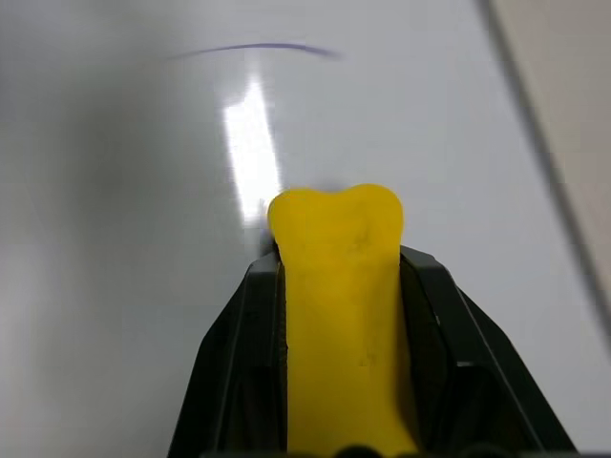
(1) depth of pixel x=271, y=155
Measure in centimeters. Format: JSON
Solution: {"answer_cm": 12.0}
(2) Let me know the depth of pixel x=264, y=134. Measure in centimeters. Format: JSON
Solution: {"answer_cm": 12.1}
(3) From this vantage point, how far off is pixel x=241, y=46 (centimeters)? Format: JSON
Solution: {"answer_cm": 12.3}
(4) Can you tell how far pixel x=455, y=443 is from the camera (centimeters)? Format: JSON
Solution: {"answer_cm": 6.6}
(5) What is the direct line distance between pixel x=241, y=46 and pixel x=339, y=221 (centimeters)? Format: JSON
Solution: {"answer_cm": 7.2}
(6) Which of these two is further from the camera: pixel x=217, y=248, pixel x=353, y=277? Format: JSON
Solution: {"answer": "pixel x=217, y=248"}
